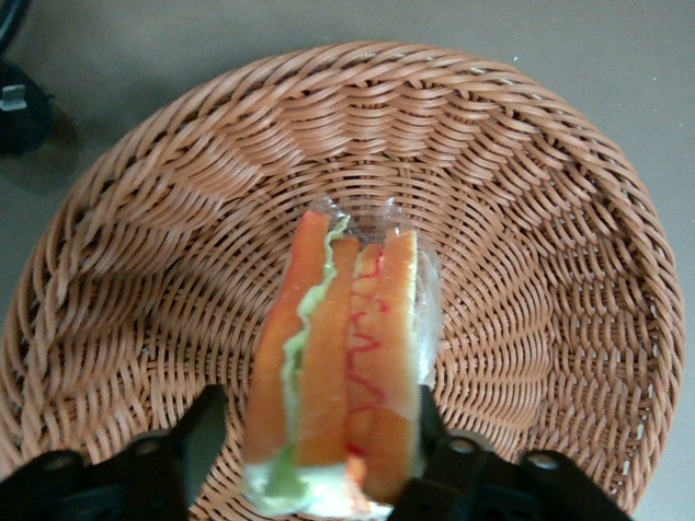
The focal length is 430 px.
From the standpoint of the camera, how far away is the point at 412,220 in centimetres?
20.7

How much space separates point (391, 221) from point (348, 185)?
0.03m

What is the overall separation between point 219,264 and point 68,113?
9.1cm

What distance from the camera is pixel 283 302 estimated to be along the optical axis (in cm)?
14.3

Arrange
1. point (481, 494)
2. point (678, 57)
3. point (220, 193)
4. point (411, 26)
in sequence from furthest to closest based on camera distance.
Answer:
point (678, 57) → point (411, 26) → point (220, 193) → point (481, 494)

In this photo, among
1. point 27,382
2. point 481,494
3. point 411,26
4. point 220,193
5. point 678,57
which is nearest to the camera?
point 481,494

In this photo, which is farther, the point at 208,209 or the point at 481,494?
the point at 208,209

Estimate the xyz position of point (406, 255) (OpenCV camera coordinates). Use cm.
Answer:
(2.2, -0.2, 15.7)

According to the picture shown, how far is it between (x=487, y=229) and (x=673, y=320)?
95 mm

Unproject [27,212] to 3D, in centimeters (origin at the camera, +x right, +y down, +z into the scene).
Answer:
(-14.1, -2.1, 18.8)

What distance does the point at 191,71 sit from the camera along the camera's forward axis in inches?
7.56

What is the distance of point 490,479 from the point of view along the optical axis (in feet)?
0.34

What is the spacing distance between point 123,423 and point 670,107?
1.101 ft

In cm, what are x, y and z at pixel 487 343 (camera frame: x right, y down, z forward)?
(7.5, 4.4, 22.6)

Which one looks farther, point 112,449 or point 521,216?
point 521,216

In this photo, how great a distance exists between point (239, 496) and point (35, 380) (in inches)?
4.62

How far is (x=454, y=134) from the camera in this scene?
0.616 feet

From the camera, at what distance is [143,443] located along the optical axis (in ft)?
0.36

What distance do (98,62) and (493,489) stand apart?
21.7cm

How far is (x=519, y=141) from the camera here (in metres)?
0.18

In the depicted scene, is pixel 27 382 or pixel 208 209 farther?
pixel 208 209

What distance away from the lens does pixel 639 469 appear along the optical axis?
206mm

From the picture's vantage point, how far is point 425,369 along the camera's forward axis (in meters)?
0.17
